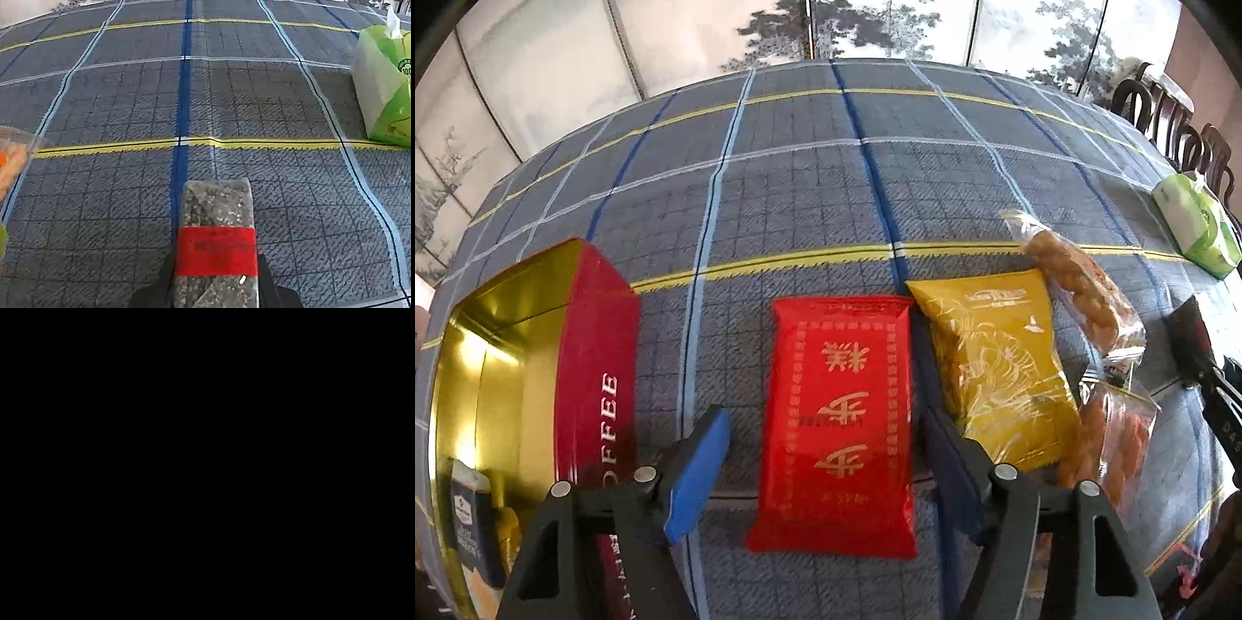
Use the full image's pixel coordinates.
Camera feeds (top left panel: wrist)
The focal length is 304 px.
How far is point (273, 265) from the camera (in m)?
0.13
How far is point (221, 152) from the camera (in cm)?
17.6
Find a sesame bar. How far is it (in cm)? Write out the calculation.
Location: (216, 261)
Edges: (175, 268), (256, 266)
Apparent size = sqrt((256 - 175)^2 + (268 - 266)^2) = 81 px
Real size ≈ 2.6 cm
Depth = focal length * real size / apparent size = 304 * 2.6 / 81 = 9.8 cm
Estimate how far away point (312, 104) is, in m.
0.21
